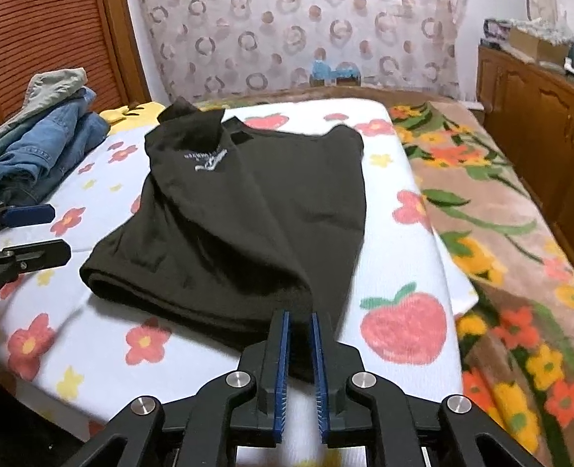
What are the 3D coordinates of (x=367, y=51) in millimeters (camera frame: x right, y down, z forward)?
(484, -1112, 1683)

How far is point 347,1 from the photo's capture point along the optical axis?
152.5 cm

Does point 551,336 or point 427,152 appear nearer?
point 551,336

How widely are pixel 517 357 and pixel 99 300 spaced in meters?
0.481

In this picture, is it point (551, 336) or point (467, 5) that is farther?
point (467, 5)

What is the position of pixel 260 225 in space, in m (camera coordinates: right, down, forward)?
(-0.017, -0.005, 0.205)

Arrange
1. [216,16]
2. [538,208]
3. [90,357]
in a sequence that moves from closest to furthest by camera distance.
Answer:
[90,357]
[538,208]
[216,16]

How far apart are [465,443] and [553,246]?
62.9 centimetres

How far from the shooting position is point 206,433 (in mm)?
62

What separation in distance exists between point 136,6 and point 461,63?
7.261 feet

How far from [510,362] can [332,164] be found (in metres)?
0.348

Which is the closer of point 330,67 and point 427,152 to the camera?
point 427,152

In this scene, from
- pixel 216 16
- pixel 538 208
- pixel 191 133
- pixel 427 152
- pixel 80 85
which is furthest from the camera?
pixel 216 16

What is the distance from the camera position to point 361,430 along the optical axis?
6.9 cm

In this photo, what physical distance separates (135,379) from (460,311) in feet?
1.277

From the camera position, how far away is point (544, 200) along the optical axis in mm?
1049

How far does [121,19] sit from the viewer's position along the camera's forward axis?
5.235 feet

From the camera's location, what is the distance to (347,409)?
0.076 m

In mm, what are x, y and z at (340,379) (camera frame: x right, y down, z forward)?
(16, 43, 87)

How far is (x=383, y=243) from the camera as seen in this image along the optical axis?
0.639 feet

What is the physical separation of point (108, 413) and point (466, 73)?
217.2cm

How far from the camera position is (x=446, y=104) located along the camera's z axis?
3.815ft

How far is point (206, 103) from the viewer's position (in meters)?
1.425
